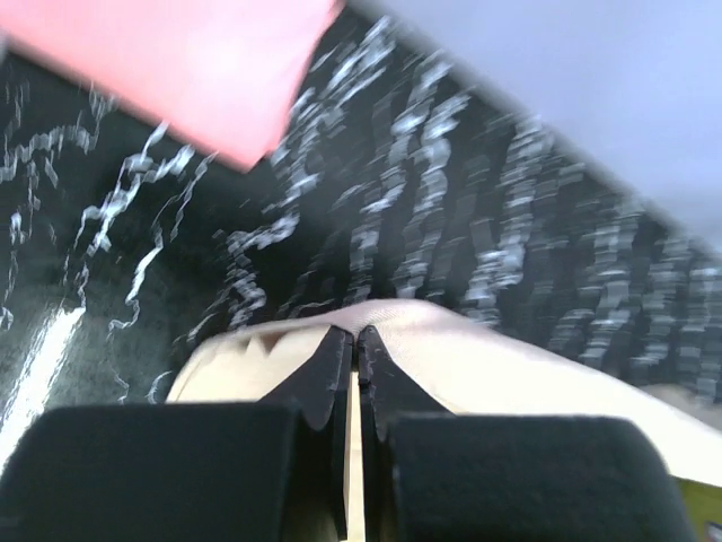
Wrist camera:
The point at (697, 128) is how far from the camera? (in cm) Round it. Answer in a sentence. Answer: The point at (697, 128) sits 49 cm from the camera.
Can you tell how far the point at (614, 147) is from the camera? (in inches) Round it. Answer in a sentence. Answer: Relative to the camera, the point at (614, 147) sits at a depth of 22 in.
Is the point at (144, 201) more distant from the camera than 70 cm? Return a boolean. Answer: False
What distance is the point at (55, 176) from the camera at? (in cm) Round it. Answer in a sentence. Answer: The distance from the camera to the point at (55, 176) is 34 cm.
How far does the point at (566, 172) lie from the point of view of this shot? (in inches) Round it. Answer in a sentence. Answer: The distance from the camera to the point at (566, 172) is 24 in.
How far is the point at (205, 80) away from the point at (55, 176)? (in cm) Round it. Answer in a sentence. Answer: Going straight from the point at (205, 80) to the point at (55, 176) covers 14 cm.
